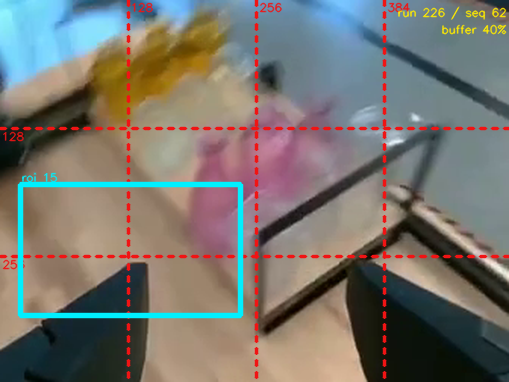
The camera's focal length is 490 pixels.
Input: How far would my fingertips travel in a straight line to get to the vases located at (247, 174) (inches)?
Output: Approximately 15.7 inches.
